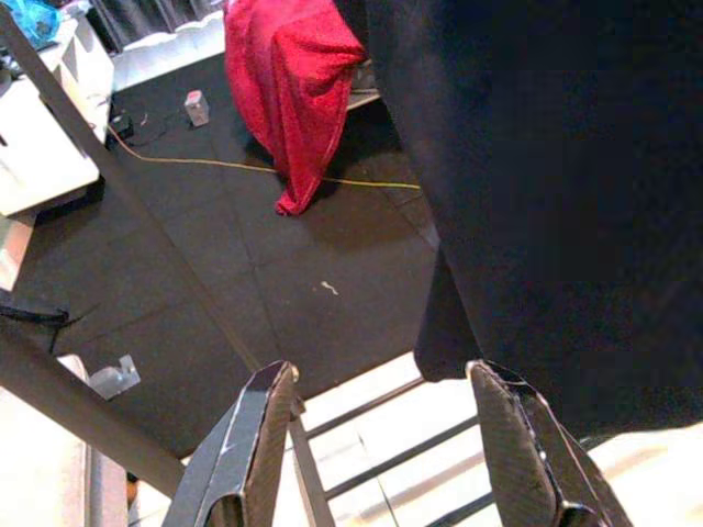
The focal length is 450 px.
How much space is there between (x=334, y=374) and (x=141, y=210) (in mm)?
614

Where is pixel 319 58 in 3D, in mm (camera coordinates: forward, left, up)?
(1163, 92, 553)

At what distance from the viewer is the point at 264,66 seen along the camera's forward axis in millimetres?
1287

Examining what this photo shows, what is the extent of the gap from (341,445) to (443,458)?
19.9 cm

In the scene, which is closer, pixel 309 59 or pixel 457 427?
pixel 457 427

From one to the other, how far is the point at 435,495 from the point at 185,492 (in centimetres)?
82.9

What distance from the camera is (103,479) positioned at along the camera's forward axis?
689mm

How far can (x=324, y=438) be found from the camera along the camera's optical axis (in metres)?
0.894

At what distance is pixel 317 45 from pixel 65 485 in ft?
3.569

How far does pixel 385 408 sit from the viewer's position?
912 mm

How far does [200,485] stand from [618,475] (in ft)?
2.976

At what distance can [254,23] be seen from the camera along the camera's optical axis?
4.437ft

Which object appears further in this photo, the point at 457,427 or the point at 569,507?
the point at 457,427

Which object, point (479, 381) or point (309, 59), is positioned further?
point (309, 59)

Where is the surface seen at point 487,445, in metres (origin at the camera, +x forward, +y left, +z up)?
(0.100, -0.030, -0.041)

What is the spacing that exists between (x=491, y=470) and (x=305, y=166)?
127.0 centimetres

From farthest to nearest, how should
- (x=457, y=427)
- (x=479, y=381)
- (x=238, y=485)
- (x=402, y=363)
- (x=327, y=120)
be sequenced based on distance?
(x=327, y=120)
(x=402, y=363)
(x=457, y=427)
(x=479, y=381)
(x=238, y=485)

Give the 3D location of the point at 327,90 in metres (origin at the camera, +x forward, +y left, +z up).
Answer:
(1.184, 0.070, 0.476)

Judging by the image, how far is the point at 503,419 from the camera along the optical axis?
9.0 centimetres

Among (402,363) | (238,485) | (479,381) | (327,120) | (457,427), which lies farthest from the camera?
(327,120)

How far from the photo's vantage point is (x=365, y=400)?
3.048 ft

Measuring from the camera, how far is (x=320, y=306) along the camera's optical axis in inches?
44.01

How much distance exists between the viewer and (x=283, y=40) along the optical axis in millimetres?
1179
